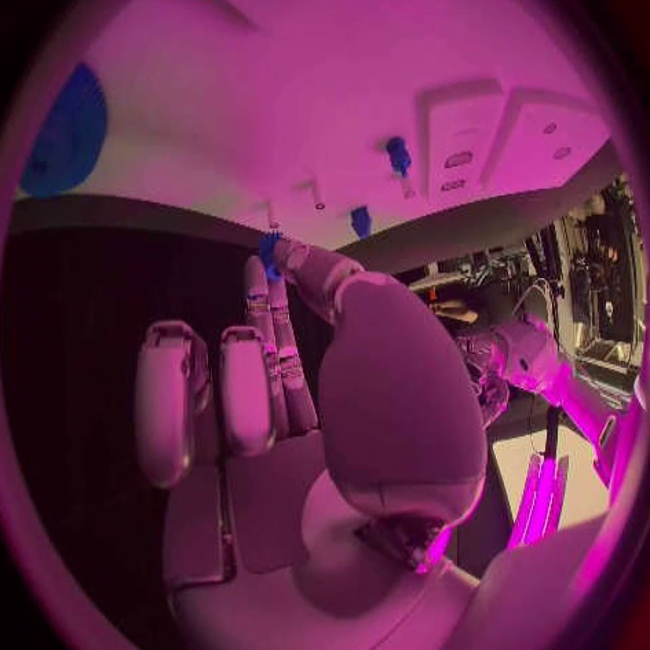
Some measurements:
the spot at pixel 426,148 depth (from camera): 97mm
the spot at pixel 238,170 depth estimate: 96mm
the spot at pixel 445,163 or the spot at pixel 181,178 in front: the spot at pixel 181,178
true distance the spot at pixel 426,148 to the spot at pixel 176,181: 169mm
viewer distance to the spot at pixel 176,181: 81mm
